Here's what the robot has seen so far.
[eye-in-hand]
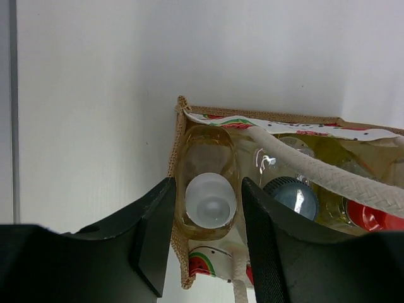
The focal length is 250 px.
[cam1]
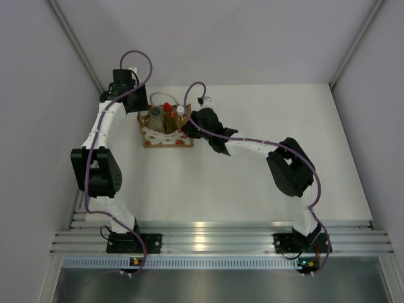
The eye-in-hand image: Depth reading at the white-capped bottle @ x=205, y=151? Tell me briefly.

6.8 inches from the camera.

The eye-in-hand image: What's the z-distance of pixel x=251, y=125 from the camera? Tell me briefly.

Maybe 6.6 inches.

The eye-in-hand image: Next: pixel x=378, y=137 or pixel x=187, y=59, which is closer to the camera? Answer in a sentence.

The closer one is pixel x=378, y=137.

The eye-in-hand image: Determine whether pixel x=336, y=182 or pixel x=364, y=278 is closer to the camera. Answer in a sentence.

Pixel x=364, y=278 is closer to the camera.

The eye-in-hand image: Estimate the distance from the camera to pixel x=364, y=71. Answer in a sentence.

It's roughly 12.7 inches from the lens.

